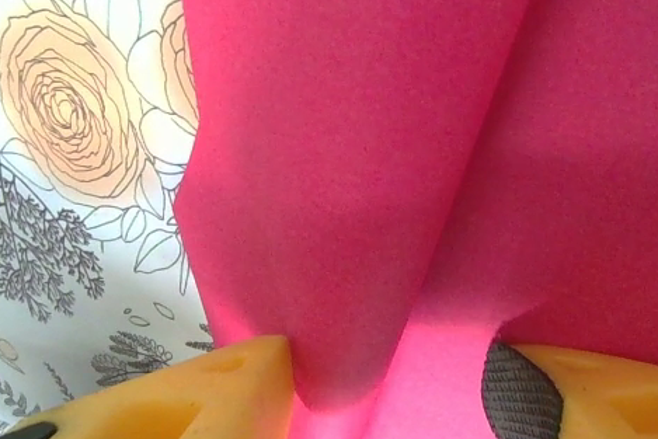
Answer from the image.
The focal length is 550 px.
What is the distance that the fingertips are from the sheet located at (371, 93)? Use centimetres. Roughly is fine.
Around 5 cm
